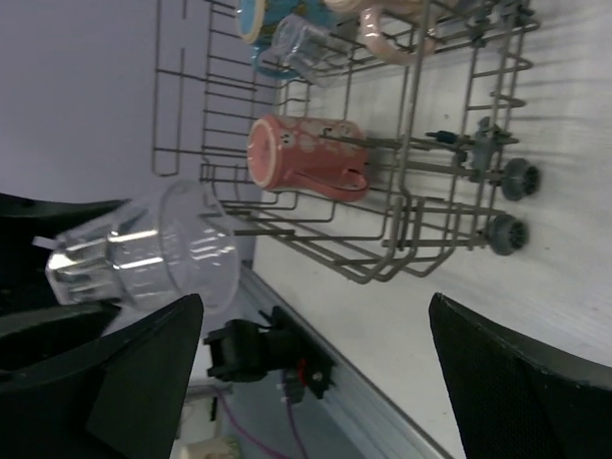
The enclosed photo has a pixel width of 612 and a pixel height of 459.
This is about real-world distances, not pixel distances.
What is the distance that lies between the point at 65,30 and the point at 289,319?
1.911 ft

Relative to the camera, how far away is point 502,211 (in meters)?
0.33

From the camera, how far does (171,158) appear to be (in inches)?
29.69

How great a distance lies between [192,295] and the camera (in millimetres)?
136

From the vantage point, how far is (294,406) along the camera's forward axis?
0.68 meters

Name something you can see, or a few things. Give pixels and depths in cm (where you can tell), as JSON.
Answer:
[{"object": "small clear glass", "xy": [294, 41]}, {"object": "red mug", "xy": [304, 156], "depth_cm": 42.3}]

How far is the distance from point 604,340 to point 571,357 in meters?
0.26

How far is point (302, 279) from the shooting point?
0.67m

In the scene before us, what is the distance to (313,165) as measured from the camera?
0.43 meters

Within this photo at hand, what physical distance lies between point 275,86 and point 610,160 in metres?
0.60

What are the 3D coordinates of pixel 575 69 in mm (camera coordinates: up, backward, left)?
(125, -299, -211)

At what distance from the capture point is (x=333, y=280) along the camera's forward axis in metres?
0.59

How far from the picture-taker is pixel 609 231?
0.907 feet

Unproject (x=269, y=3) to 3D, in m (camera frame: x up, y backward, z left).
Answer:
(0.271, -0.472, 0.043)

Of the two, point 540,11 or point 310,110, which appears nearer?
point 540,11

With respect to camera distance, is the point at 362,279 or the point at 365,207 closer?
the point at 362,279

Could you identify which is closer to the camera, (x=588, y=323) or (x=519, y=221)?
(x=588, y=323)

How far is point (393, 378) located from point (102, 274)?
36.7cm
